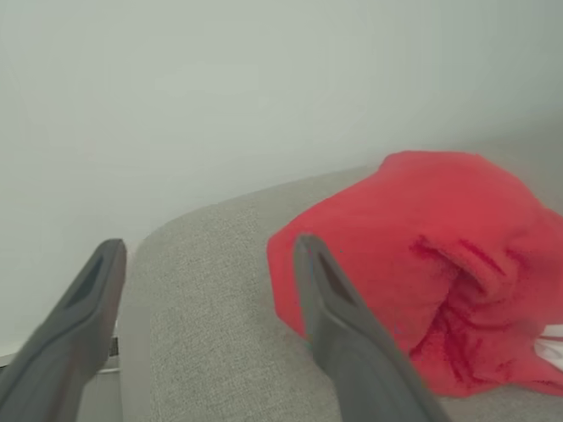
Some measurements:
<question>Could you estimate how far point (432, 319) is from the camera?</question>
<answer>22.0 cm</answer>
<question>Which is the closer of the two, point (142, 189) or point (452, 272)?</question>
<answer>point (452, 272)</answer>
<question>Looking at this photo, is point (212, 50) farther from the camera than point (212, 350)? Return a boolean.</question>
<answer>true</answer>
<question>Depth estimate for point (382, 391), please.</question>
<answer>7.1 cm</answer>
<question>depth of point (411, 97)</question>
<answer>64.7 cm</answer>
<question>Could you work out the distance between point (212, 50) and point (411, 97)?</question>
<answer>30.6 cm</answer>
